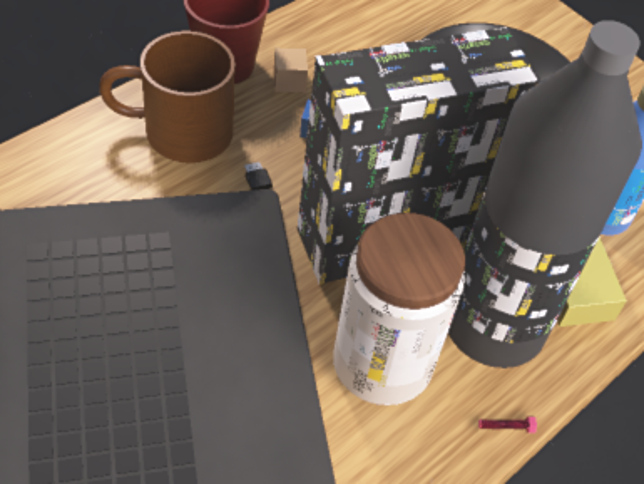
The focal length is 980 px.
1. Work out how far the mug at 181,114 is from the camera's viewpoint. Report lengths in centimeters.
I'd say 84 centimetres.
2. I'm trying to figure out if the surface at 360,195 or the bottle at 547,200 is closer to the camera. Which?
The bottle at 547,200 sits closer.
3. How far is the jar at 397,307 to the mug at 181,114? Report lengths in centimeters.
About 29 centimetres.
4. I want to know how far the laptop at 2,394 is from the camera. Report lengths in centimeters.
73 centimetres from the camera.
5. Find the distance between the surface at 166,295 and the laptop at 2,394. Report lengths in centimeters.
Around 14 centimetres.
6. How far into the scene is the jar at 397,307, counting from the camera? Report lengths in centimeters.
Estimated at 65 centimetres.
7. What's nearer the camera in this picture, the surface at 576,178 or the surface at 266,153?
The surface at 576,178 is closer.
